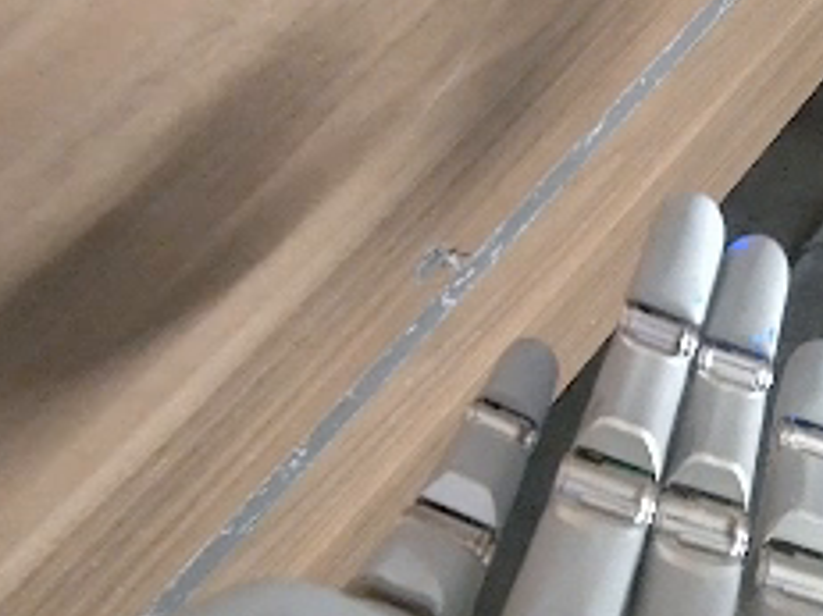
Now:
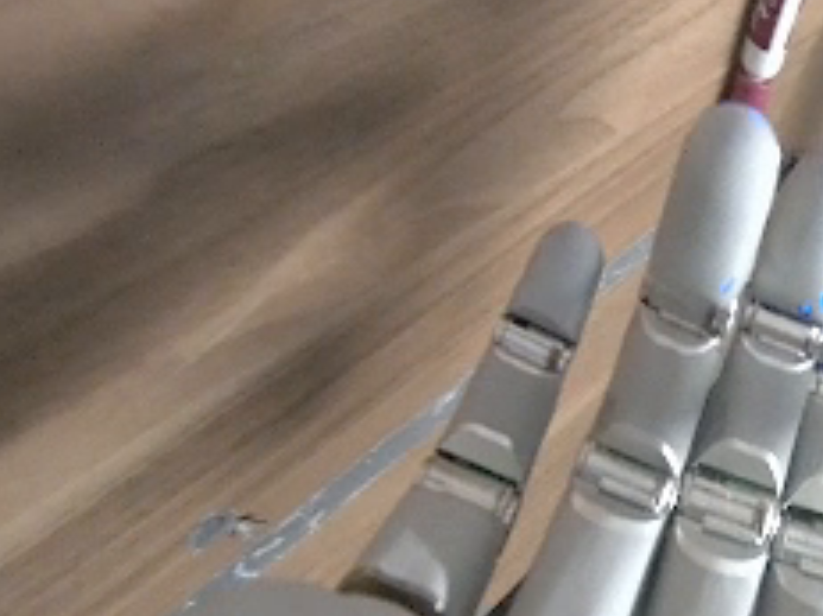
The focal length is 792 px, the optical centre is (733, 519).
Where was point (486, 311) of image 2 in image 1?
[634, 37]
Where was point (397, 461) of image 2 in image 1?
[554, 195]
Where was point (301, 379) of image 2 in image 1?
[496, 119]
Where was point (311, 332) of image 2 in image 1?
[507, 73]
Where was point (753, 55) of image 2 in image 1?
out of view
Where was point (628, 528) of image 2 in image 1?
moved
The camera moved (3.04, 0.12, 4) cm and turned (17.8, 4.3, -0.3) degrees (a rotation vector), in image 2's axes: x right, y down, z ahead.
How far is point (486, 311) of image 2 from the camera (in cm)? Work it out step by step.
In image 1: (634, 37)
Lens distortion: small, but non-square pixels can throw off triangulation
Estimated depth ≈ 29.2 cm
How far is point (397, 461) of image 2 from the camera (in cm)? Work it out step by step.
In image 1: (554, 195)
Lens distortion: small, but non-square pixels can throw off triangulation
Estimated depth ≈ 30.7 cm
